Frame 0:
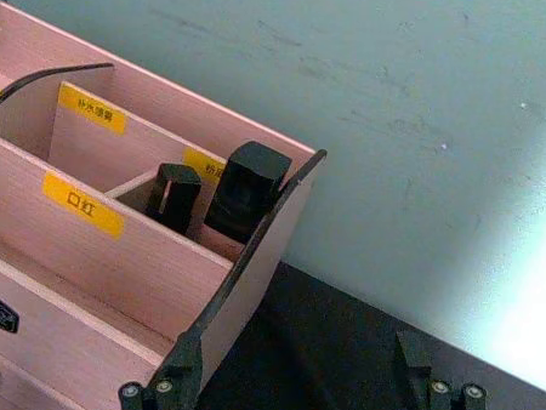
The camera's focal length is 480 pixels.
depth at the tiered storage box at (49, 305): 193mm
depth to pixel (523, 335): 426mm
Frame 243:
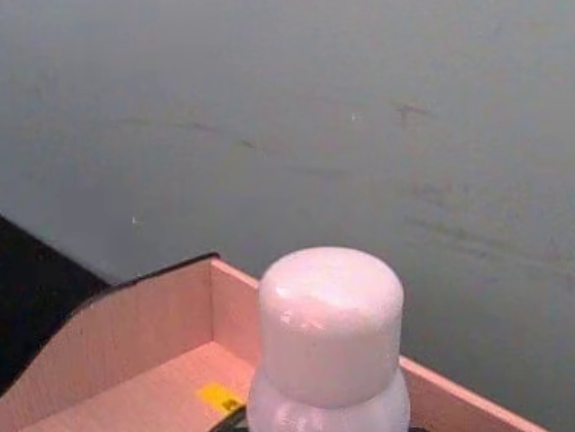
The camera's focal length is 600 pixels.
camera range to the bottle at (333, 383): 123mm
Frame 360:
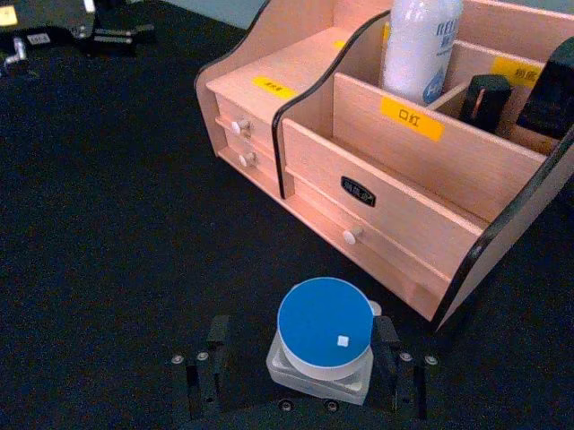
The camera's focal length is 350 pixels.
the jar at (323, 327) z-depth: 193mm
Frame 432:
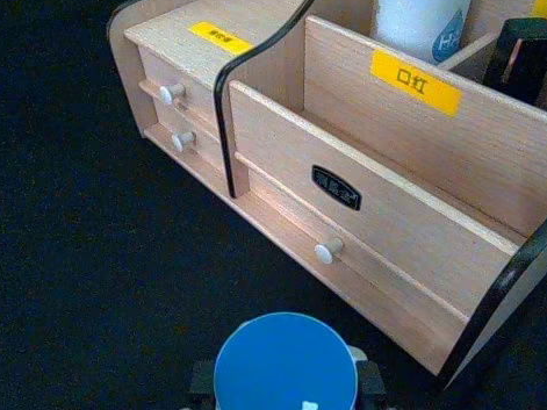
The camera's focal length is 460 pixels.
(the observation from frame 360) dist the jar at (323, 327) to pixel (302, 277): 87mm
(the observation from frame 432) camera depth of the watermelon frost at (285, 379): 146mm
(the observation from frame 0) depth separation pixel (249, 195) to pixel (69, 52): 113mm
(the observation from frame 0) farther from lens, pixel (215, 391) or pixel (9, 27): pixel (9, 27)
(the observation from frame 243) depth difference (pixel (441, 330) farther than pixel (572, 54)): 88mm
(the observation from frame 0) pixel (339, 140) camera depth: 405mm
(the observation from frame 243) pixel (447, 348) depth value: 343mm
